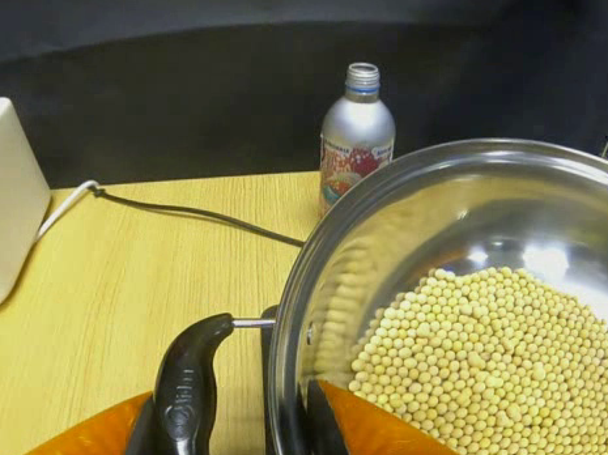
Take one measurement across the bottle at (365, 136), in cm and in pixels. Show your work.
Actual span ≈ 5.8 cm
Edge pixels: (320, 135), (394, 138)
Span in the image = √((394 - 320)² + (138 - 135)²) = 74 px
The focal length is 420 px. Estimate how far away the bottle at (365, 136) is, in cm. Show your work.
Depth = focal length · actual span / span in the image = 420 · 5.8 / 74 = 32.9 cm
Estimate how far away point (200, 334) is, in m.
0.151
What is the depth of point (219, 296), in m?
0.350
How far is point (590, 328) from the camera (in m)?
0.180
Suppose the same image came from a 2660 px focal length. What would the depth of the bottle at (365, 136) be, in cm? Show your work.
Depth = focal length · actual span / span in the image = 2660 · 5.8 / 74 = 208.5 cm
